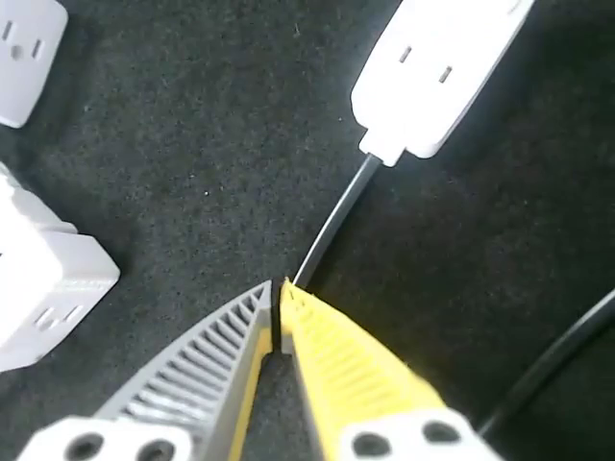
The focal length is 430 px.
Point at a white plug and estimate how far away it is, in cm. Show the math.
Position in the image: (438, 50)
Endpoints: (383, 33), (476, 94)
Size in pixels = √((476 - 383)² + (94 - 33)²) = 111 px
True size ≈ 2.9 cm
Distance = focal length × true size / size in pixels = 430 × 2.9 / 111 = 11.2 cm
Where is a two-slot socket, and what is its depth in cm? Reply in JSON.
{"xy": [10, 29], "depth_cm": 15.0}
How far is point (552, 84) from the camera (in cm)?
12.9
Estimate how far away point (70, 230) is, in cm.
15.5
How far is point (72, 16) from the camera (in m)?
0.172
